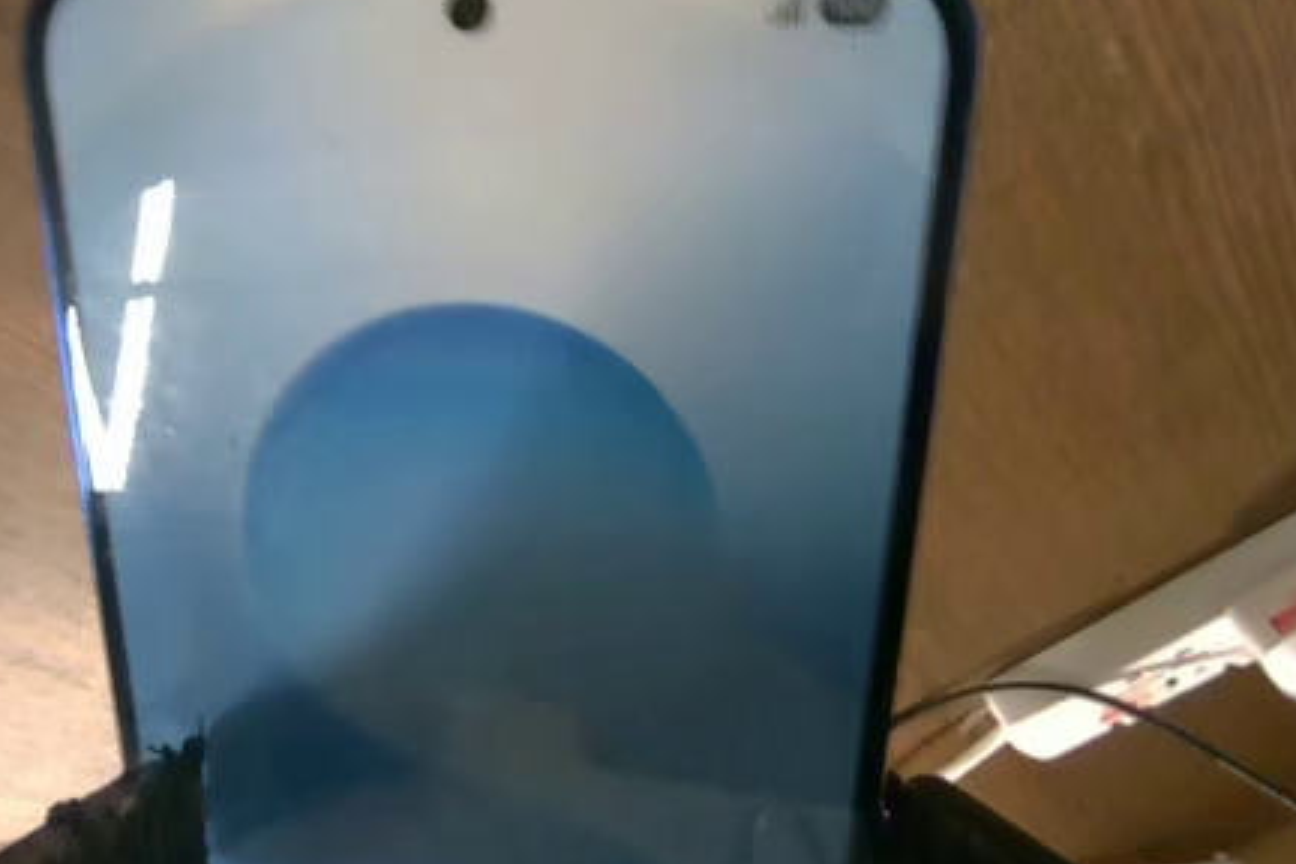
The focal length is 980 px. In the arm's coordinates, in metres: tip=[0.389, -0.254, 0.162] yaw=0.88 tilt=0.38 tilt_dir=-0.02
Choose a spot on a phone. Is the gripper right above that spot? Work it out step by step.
Phone: at (496, 202)
Spot straight below the gripper: (552, 821)
Offset right in the image ≈ 0.001 m
Offset up in the image ≈ 0.054 m
Image right, in the arm's axes = (cos(yaw), sin(yaw)) = (cos(0.88), sin(0.88)) = (0.637, 0.771)
Image up, in the arm's axes = (-sin(yaw), cos(yaw)) = (-0.771, 0.637)
Move = offset right × image right + offset up × image up = 0.001 × (0.637, 0.771) + 0.054 × (-0.771, 0.637) = (-0.041, 0.035) m
Goal = tip + move = (0.389, -0.254) + (-0.041, 0.035) = (0.348, -0.219) m
Distance to move = √((-0.041)² + 0.035²) = 0.054 m
Lined up (within 0.02 m)? 0.054 ≥ 0.02, so no
